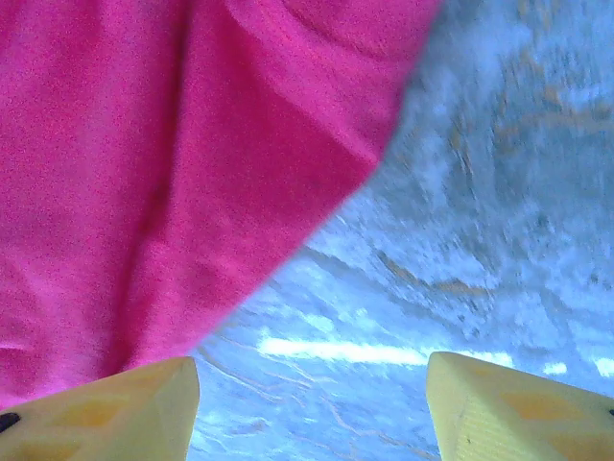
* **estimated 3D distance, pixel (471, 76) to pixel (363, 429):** 0.139 m
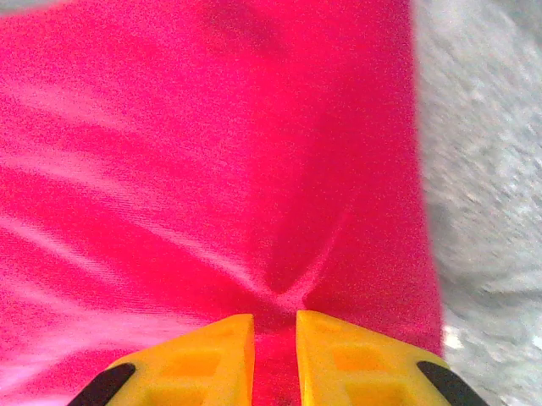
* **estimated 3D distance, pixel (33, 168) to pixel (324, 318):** 0.104 m
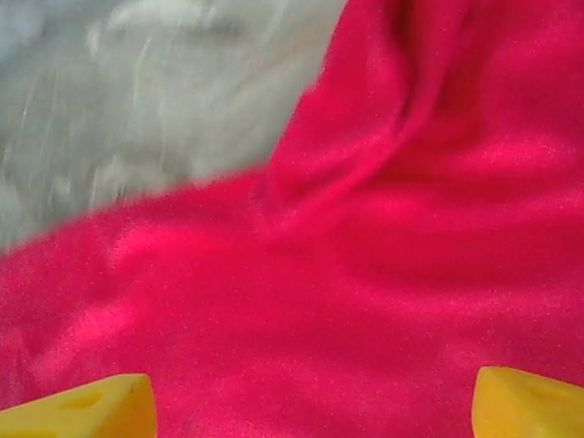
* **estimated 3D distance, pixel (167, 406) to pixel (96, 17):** 0.260 m
